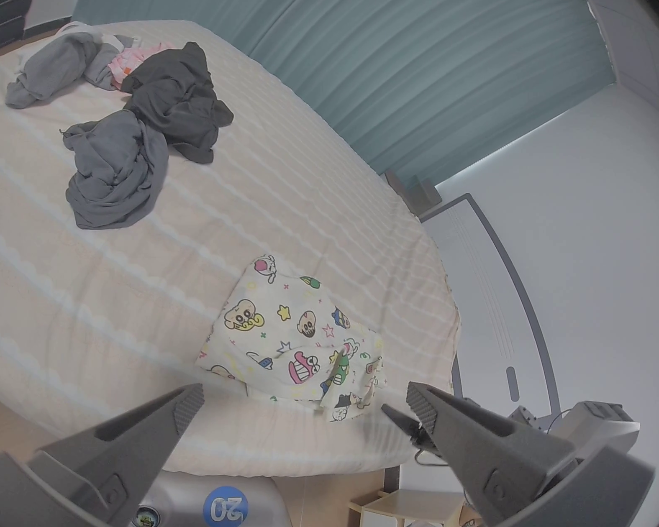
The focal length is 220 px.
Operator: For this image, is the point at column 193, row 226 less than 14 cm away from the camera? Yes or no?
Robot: No
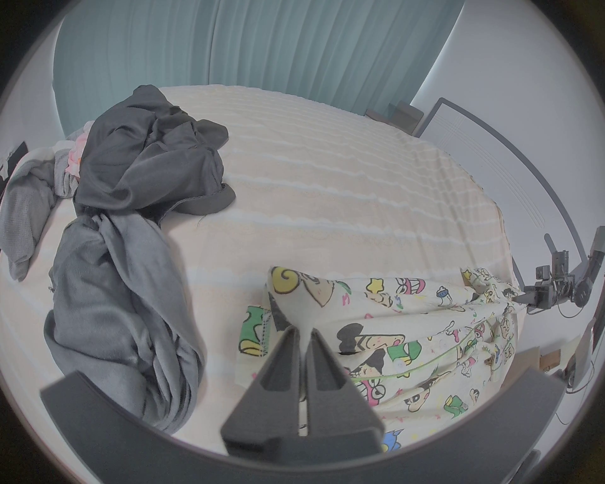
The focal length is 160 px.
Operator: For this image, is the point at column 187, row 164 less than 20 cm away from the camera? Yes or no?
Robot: Yes
